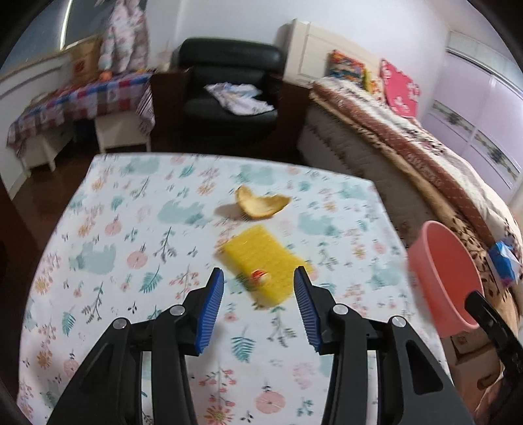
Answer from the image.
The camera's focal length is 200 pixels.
Q1. The curled orange peel at (261, 205) and the yellow bumpy packet at (261, 261): distance, in cm? Format: JSON
A1. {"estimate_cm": 8.5}

Q2. Ignore everything else; how wide is the yellow bumpy packet, in cm? Format: JSON
A2. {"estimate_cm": 5.7}

Q3. Give the depth of the curled orange peel relative to the camera. Give it in cm. Format: JSON
A3. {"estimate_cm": 25.5}

Q4. How far back from the lens is the yellow bumpy packet, in cm? Format: JSON
A4. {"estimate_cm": 19.4}

Q5. Please tell me the depth of the floral tablecloth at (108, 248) as seen from the camera. Give it in cm. Format: JSON
A5. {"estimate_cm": 17.5}

